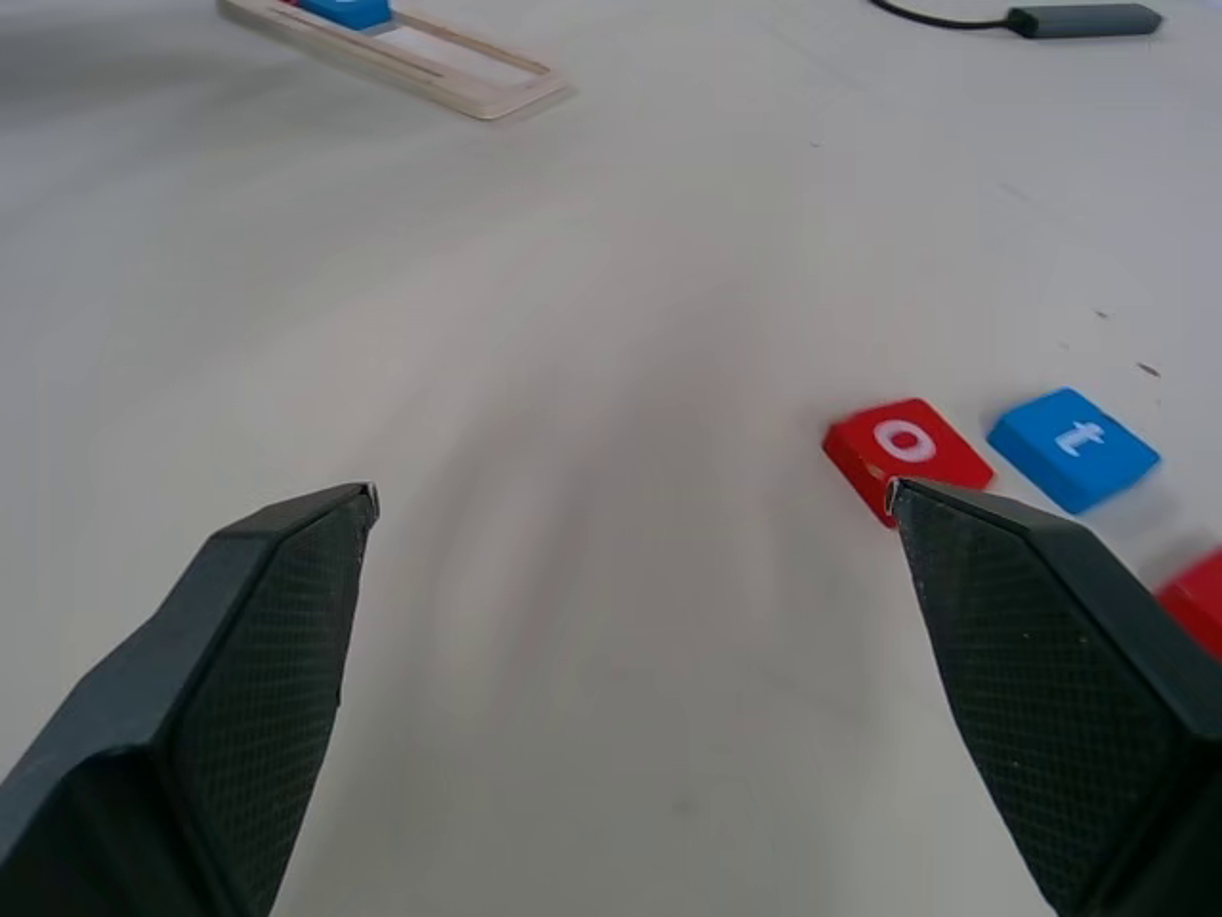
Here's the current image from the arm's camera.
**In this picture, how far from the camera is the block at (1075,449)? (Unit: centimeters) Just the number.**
19.8

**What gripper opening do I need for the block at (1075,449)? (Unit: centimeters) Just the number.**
3.2

